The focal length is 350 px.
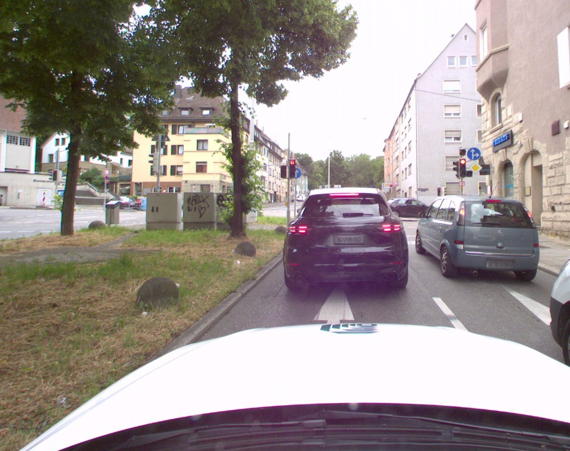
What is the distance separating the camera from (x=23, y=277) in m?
5.51

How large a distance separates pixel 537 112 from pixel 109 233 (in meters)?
15.2

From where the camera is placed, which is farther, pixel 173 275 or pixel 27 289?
pixel 173 275

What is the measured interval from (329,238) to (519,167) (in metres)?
11.8

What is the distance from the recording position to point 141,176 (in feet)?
179

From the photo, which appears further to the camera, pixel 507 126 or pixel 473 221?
pixel 507 126

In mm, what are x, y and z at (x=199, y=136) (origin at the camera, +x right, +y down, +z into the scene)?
(-11320, -12144, 49222)

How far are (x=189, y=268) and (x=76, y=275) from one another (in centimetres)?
171

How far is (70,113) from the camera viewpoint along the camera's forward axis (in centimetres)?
1005

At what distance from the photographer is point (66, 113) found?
386 inches

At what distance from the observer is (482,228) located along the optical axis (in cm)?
572

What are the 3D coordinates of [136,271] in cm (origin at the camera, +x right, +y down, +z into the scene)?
(-226, 68, 604)

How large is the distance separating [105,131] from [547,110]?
1366 cm

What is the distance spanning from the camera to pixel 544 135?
416 inches

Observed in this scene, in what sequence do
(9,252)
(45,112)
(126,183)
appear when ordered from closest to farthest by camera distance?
(9,252) → (45,112) → (126,183)

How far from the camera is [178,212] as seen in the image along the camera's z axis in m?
13.5

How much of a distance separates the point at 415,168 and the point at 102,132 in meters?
32.5

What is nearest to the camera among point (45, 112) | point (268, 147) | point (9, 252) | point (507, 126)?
point (9, 252)

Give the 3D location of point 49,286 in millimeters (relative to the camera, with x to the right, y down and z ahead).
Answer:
(-2997, 754, 5249)

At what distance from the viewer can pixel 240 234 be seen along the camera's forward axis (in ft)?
34.4

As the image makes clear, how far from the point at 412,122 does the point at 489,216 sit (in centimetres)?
3552

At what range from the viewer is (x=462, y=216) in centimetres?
600

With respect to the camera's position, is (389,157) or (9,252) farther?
(389,157)
